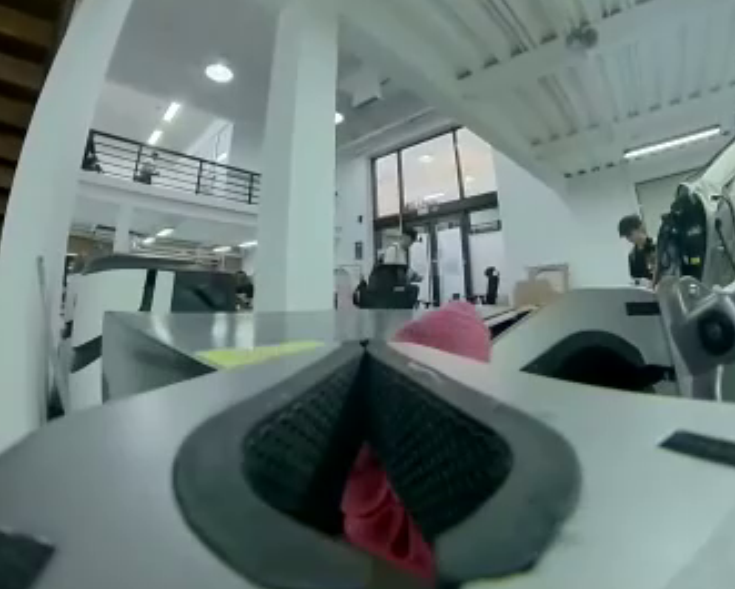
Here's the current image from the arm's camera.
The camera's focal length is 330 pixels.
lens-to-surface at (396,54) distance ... 1.75 metres
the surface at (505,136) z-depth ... 3.07 metres
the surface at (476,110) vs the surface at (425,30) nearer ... the surface at (425,30)
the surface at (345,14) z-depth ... 1.38 metres
